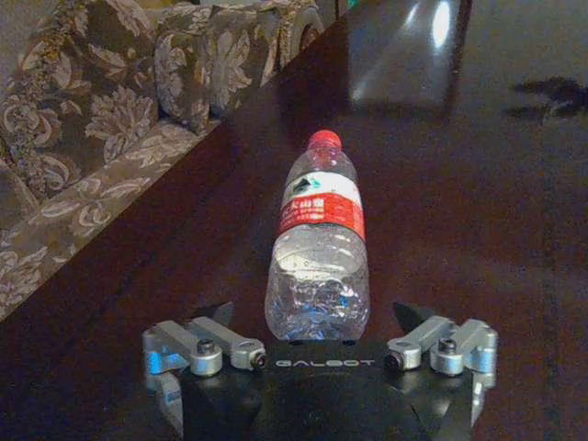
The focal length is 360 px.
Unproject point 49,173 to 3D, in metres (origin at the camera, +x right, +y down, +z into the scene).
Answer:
(-0.754, -0.160, 1.102)

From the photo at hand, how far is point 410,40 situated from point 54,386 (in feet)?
2.26

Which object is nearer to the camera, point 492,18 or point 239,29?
point 492,18

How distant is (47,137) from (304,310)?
47.66 inches

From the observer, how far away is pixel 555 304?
244 mm

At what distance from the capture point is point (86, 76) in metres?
1.18

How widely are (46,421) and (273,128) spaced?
367mm

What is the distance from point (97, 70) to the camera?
1.20 metres

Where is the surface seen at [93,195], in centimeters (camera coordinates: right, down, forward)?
(-60.1, -9.0, 107.3)

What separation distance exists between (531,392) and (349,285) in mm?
124

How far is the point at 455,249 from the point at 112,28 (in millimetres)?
1397

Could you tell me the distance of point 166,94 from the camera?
1.32 metres

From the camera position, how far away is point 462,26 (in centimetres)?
65.6

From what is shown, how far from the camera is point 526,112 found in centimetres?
42.4

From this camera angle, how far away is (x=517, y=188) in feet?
1.08

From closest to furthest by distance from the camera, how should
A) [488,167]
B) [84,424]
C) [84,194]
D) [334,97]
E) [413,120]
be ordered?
[84,424] → [488,167] → [413,120] → [334,97] → [84,194]

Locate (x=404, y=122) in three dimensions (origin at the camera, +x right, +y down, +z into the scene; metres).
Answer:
(0.133, -0.124, 0.437)

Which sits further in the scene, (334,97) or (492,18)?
(492,18)

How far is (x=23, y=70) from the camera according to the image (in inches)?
42.81

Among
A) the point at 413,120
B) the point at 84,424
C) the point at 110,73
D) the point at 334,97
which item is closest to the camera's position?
the point at 84,424

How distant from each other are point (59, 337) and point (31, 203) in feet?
3.37

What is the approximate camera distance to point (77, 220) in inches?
38.88

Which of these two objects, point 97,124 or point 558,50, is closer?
point 558,50
